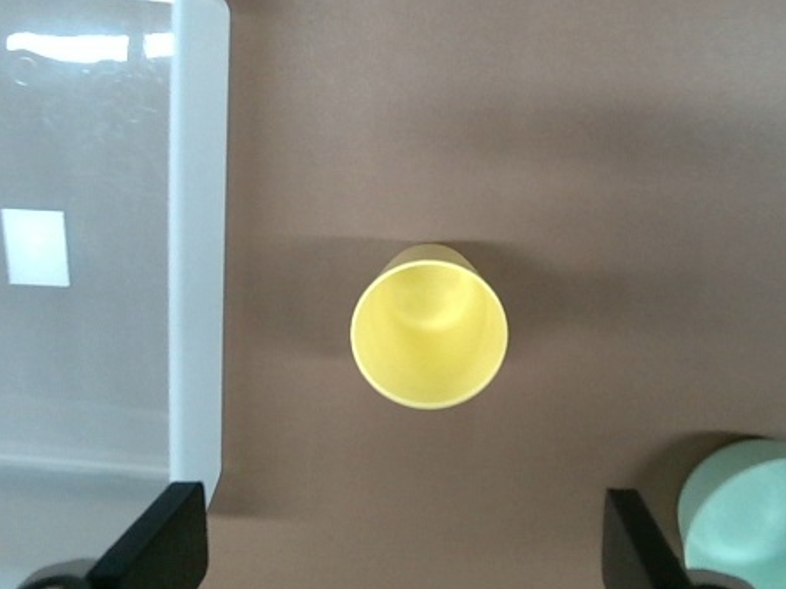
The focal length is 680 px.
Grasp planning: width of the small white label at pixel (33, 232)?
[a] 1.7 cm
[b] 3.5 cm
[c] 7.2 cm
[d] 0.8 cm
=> b
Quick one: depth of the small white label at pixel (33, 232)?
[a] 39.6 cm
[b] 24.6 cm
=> a
